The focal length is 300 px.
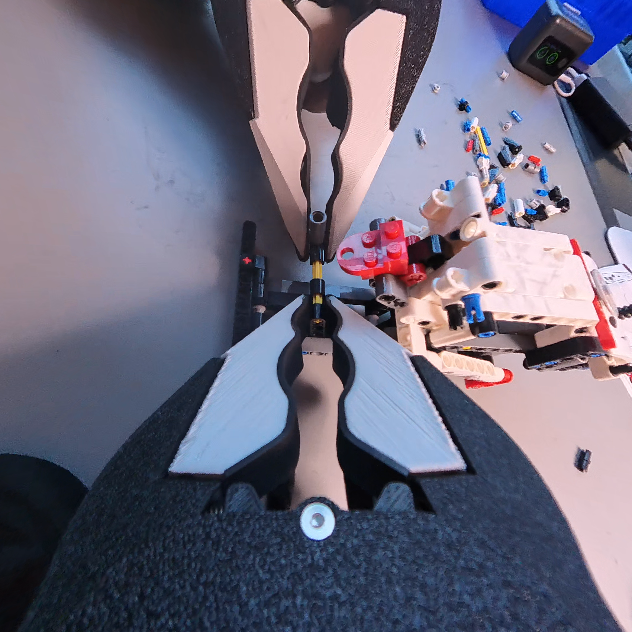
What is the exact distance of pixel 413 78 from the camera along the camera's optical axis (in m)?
0.134

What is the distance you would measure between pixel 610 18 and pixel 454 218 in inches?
27.98

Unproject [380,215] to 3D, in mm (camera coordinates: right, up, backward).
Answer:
(48, 74, -224)

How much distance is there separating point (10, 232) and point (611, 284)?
1.489ft

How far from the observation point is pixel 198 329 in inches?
5.86

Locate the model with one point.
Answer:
[505,280]

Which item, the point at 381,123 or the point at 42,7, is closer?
the point at 381,123

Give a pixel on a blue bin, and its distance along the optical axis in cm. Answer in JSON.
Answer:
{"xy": [581, 2], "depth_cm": 46.1}

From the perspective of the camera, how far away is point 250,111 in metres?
0.133

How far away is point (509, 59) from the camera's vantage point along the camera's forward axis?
42.4 centimetres

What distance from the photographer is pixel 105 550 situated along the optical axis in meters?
0.050

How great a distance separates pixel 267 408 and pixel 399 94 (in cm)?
14.3

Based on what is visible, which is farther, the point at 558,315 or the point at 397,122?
the point at 397,122

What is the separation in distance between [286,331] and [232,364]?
0.076 ft

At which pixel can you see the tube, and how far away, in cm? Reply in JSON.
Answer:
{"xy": [317, 222], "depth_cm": 14.4}

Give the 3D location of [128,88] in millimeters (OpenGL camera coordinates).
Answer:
(-112, 136, -189)

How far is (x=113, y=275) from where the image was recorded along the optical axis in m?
0.145

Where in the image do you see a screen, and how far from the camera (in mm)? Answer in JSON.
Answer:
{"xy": [551, 41], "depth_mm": 389}

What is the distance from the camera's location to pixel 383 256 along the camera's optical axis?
0.104 metres

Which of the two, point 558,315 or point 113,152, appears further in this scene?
point 113,152

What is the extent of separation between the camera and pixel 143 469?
6.3cm

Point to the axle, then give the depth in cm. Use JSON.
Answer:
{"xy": [316, 271], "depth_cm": 14.6}
